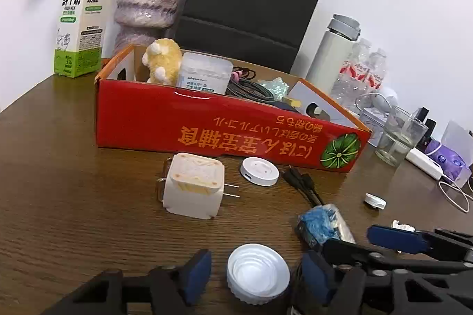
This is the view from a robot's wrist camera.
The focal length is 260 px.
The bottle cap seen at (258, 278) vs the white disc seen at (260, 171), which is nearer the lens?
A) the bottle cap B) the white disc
A
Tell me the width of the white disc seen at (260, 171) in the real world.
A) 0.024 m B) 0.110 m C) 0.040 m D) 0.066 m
C
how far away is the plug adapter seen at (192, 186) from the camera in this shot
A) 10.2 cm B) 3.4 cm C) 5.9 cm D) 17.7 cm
D
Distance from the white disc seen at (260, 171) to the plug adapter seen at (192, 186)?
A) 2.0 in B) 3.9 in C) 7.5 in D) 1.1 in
B
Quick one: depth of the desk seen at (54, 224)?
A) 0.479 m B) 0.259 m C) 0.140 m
C
